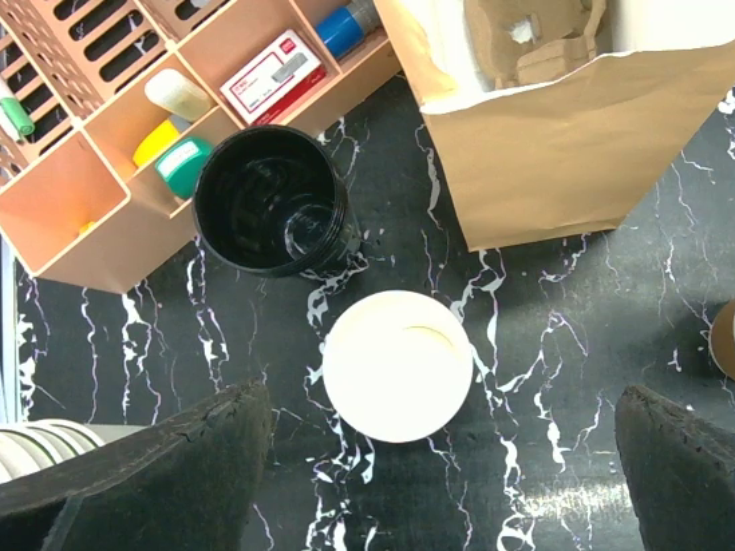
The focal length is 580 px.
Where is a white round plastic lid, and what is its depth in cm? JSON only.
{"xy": [395, 348], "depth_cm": 39.9}
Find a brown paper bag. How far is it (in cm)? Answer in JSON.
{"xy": [557, 153], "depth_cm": 25.9}
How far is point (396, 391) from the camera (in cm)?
38.9
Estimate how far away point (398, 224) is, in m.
0.441
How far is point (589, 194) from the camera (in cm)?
32.3
